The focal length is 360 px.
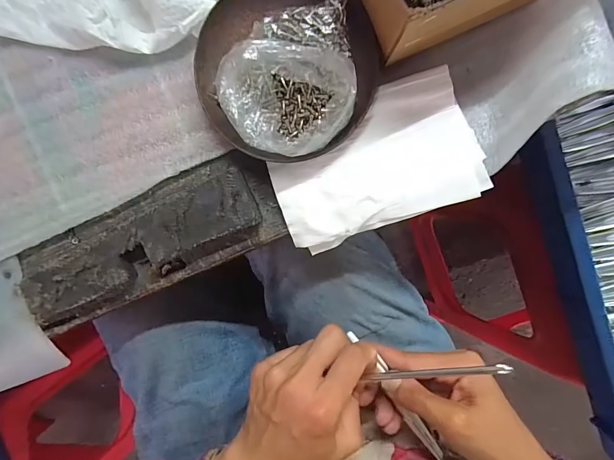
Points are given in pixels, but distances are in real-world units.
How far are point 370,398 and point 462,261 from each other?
66.8cm

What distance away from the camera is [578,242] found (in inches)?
13.62

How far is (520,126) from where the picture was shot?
0.230m

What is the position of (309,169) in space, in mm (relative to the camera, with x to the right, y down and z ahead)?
(1, -42, 255)

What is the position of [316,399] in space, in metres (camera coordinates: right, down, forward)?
(0.005, 0.106, 0.227)

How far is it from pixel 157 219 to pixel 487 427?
25.4 centimetres

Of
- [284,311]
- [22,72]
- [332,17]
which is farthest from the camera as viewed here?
[284,311]

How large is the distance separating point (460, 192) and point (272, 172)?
12.8 cm

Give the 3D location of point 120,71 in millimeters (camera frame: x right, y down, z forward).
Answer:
(-134, -113, 253)

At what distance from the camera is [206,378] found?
13.08 inches

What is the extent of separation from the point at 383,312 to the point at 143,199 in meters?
0.226

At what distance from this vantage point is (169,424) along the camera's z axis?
32.7 centimetres

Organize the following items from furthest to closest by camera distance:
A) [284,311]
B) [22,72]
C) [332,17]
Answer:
1. [284,311]
2. [22,72]
3. [332,17]

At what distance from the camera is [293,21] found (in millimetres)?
232

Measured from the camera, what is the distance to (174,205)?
245 mm

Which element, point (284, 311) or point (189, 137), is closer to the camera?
point (189, 137)

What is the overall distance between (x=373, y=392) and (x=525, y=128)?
0.211m

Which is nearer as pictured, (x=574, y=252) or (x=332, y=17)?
(x=332, y=17)

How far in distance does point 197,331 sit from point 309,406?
0.504 feet

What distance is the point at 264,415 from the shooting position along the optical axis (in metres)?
0.246

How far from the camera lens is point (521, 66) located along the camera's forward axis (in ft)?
0.789

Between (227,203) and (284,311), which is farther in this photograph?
(284,311)

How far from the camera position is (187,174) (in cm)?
26.2
